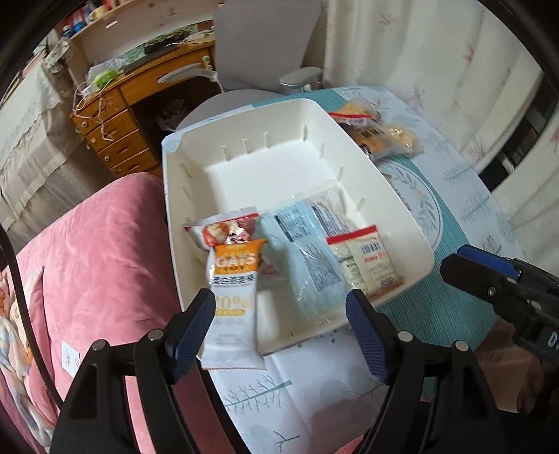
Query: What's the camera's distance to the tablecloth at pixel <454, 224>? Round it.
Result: 11 inches
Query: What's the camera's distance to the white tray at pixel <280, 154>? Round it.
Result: 14 inches
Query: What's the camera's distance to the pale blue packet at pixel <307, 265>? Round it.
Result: 9 inches
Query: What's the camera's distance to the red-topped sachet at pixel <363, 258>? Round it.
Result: 9 inches
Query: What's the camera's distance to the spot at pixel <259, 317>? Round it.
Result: 10 inches
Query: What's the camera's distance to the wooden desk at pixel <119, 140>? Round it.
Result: 35 inches
